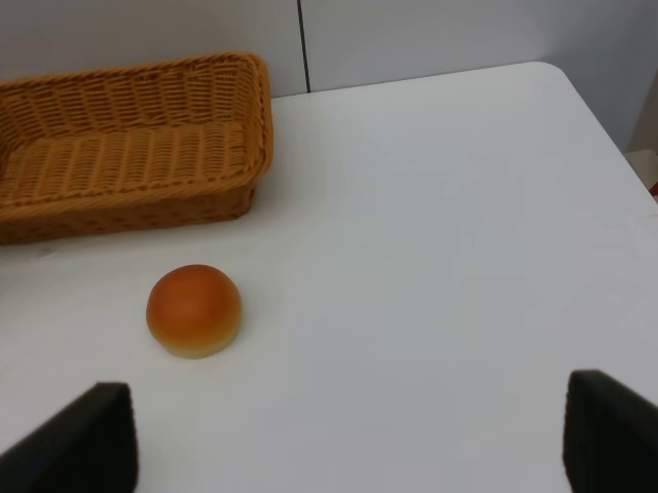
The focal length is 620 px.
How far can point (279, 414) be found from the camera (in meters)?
0.412

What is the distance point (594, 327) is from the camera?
1.433 ft

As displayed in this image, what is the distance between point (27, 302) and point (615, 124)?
0.661m

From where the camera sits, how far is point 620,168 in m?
0.544

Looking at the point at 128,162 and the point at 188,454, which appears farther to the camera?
the point at 128,162

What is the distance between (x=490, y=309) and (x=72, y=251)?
349 mm

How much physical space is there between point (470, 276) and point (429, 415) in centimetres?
12.3

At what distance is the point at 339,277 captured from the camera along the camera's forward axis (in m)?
0.488

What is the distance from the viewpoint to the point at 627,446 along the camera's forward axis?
0.103 m

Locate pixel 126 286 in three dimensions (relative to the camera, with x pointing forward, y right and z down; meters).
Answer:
(0.501, -0.161, 0.028)

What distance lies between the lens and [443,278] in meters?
0.478

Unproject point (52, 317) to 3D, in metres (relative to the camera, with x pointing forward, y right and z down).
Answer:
(0.485, -0.213, 0.052)

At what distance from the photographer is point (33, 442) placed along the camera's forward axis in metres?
0.093

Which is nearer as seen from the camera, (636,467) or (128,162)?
(636,467)

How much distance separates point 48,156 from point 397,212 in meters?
0.347

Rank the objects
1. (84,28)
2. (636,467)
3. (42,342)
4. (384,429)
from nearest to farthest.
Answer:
(636,467) → (384,429) → (42,342) → (84,28)

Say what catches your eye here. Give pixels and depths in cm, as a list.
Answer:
- orange-tan basket (123, 200): 47.6 cm
- peach-like fruit (193, 310): 42.2 cm

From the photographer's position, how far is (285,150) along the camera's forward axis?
0.603 metres
